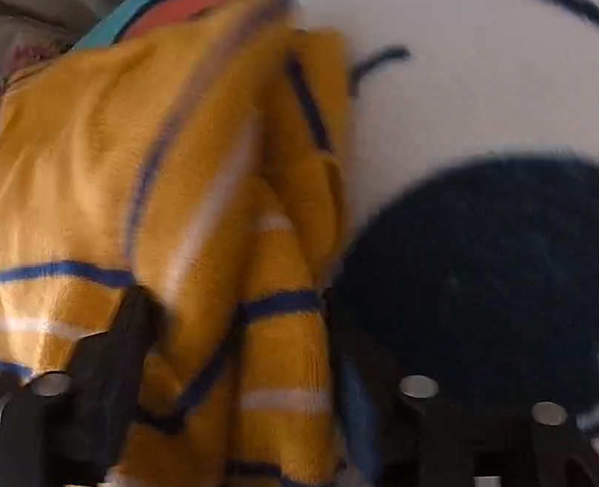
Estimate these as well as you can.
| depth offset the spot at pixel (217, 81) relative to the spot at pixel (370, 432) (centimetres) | 2.9 |
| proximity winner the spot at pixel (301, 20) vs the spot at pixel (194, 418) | spot at pixel (194, 418) |
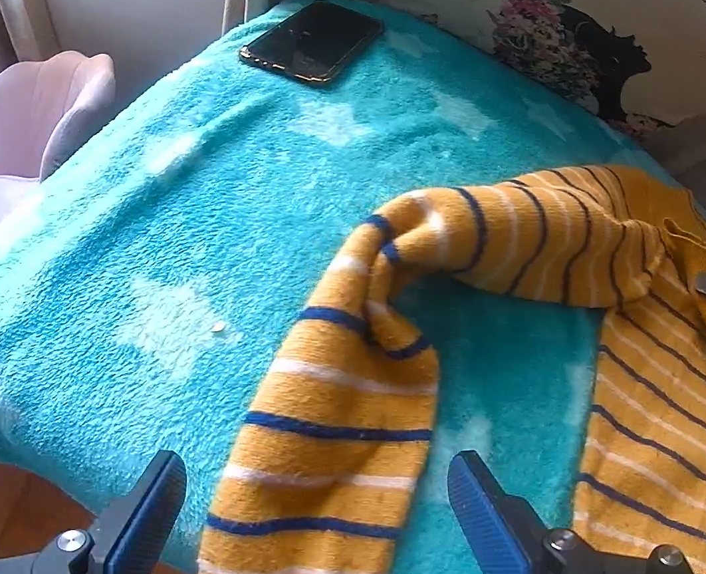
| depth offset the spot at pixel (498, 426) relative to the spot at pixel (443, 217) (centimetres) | 2.4 |
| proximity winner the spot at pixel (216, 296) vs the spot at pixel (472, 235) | spot at pixel (472, 235) |
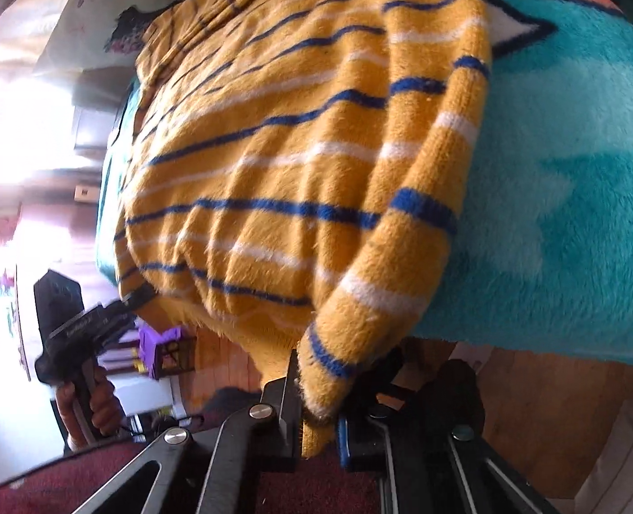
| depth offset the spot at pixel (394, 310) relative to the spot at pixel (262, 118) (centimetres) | -4.7 |
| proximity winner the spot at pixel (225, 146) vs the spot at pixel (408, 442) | spot at pixel (408, 442) |
